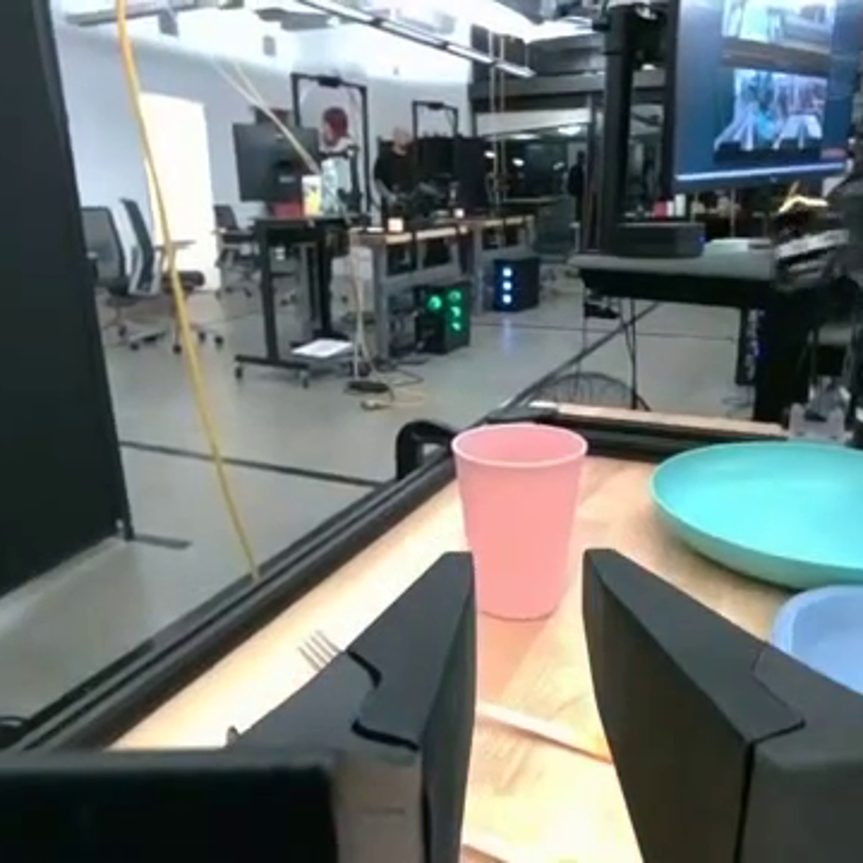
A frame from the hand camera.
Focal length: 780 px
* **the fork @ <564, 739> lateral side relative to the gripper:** right
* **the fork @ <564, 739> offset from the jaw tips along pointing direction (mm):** 209
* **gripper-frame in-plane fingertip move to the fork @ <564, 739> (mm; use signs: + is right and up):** 45, -211
